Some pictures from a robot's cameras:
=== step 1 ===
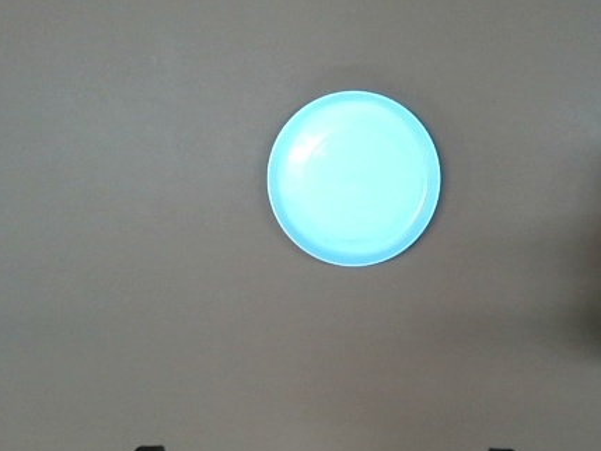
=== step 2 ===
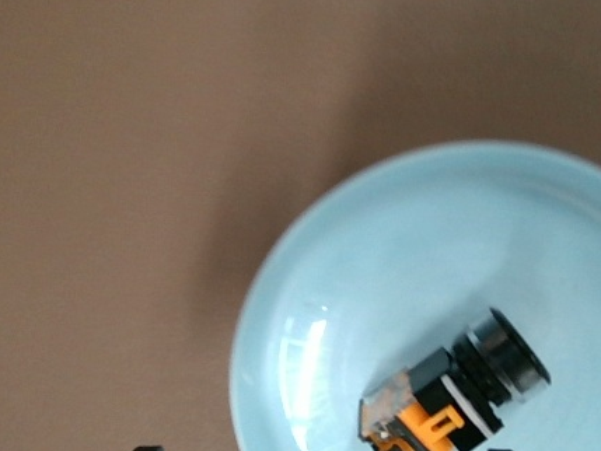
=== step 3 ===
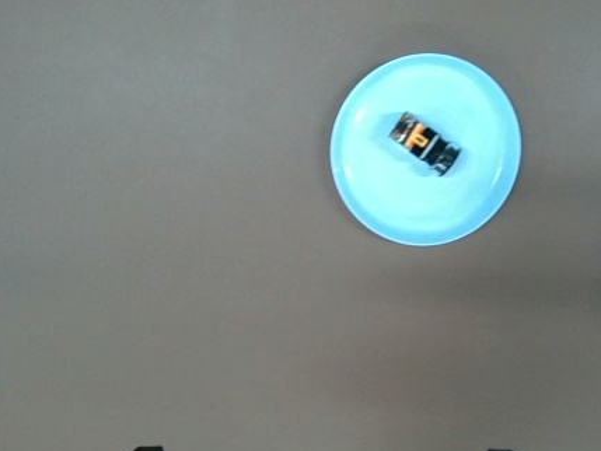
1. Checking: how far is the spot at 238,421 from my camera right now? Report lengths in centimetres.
63.0
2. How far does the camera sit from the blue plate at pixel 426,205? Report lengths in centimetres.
55.4
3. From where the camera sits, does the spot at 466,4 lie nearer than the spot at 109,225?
Yes
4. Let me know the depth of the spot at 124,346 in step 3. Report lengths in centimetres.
63.2
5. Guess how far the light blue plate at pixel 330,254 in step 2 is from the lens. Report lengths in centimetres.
21.2
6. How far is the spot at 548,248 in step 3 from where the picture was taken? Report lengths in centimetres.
55.0
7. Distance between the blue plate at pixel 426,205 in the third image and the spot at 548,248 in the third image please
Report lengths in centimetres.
14.0
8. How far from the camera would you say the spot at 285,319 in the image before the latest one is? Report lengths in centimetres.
21.6
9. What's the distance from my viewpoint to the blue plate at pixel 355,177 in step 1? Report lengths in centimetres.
59.6
